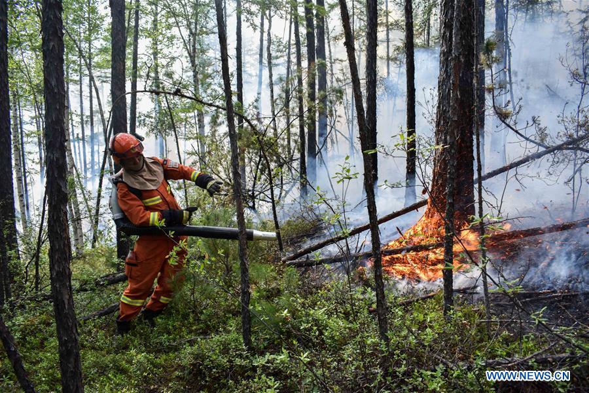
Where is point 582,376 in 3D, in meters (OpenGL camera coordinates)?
(1.65, -1.03, -2.06)

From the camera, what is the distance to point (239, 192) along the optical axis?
10.5 ft

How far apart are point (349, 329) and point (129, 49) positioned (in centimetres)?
1646

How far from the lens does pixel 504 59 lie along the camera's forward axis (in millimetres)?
15234

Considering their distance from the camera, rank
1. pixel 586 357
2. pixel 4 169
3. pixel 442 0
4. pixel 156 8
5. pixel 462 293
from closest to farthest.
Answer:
pixel 586 357, pixel 462 293, pixel 442 0, pixel 4 169, pixel 156 8

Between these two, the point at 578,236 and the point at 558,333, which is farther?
the point at 578,236

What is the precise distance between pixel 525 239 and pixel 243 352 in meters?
3.61

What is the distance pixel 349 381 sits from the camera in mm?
2498

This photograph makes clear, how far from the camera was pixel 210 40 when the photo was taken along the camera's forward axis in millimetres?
33375

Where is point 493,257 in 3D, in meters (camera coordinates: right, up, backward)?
(2.35, -0.73, -4.27)

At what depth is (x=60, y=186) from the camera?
2.43 metres

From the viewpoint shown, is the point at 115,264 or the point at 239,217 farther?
the point at 115,264

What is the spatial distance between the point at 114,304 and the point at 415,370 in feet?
14.2

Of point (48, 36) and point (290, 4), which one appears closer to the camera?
point (48, 36)

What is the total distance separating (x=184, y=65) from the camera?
18.1m

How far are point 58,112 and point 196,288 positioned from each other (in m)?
2.81

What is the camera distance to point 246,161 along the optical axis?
8.96m

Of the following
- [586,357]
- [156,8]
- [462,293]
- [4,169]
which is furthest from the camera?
[156,8]

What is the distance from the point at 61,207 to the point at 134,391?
67.8 inches

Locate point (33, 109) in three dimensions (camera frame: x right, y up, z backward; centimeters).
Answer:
(-1364, 456, -1878)

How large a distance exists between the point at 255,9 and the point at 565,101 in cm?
1101

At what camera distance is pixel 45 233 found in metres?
5.21

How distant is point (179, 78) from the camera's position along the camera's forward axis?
34.8ft
